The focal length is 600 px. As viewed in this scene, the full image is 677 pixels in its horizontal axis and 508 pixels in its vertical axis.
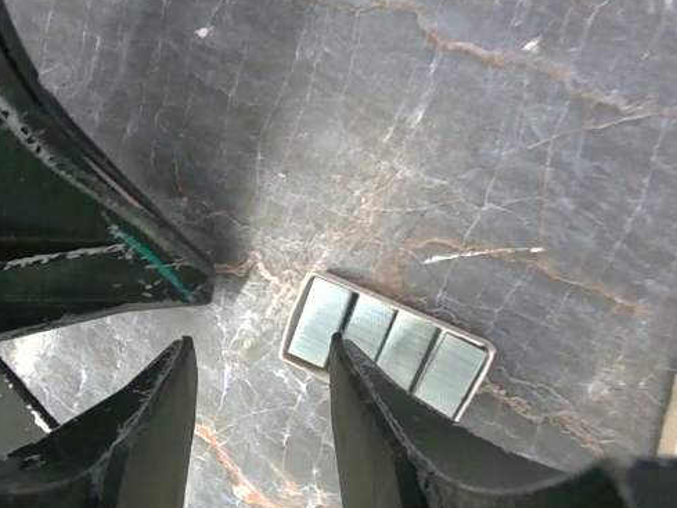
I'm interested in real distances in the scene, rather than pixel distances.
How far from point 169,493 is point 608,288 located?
0.128 metres

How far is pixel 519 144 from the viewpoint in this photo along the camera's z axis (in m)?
0.176

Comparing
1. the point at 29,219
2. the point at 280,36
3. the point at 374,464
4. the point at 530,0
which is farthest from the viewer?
the point at 280,36

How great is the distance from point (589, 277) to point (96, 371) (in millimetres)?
176

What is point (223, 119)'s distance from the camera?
20.4 centimetres

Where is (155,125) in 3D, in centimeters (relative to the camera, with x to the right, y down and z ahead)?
(-6.6, -4.6, 21.2)

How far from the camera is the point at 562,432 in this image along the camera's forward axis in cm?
17.5

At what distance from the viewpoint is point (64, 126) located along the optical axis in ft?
0.508

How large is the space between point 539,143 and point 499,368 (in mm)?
65

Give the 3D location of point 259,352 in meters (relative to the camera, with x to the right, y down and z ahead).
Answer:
(-0.027, 0.034, 0.203)

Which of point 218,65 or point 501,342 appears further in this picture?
point 218,65

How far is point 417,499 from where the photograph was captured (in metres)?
0.062

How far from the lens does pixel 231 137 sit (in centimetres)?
20.3

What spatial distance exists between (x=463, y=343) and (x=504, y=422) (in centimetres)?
3.0

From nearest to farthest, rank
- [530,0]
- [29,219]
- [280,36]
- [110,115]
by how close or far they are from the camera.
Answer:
[29,219] < [530,0] < [280,36] < [110,115]

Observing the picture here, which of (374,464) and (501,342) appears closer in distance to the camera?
(374,464)

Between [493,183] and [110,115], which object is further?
[110,115]

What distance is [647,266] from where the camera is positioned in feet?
0.550

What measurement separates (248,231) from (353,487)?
4.51 inches

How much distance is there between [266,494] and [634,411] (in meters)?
0.118

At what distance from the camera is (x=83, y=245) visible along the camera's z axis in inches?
6.37

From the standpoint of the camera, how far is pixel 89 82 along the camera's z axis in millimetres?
220

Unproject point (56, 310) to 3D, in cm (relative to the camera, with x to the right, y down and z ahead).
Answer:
(-8.3, 1.7, 16.7)
